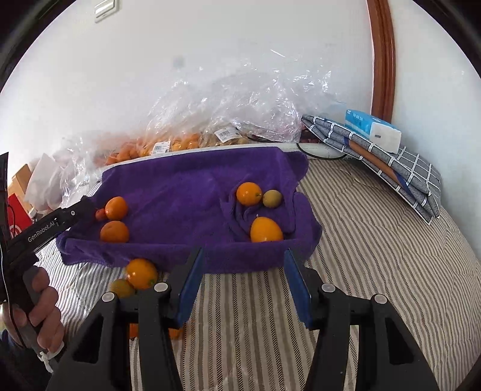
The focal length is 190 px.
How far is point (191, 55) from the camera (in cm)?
33.7
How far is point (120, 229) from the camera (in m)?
0.20
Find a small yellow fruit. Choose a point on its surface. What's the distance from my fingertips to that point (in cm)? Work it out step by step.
Where the fingertips would meet: at (245, 255), depth ≈ 12.9 cm
Small yellow fruit: at (273, 198), depth ≈ 22.7 cm
Ahead = object depth - fingertip depth = 22.7 - 12.9 = 9.8 cm
Right of the fingertips ≈ 3.5 cm
Down from the fingertips ≈ -4.3 cm
Total distance = √(ahead² + right² + down²) = √(9.8² + 3.5² + (-4.3)²) = 11.3 cm
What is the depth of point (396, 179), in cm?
22.2
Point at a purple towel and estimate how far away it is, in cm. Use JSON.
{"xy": [181, 198], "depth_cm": 26.5}
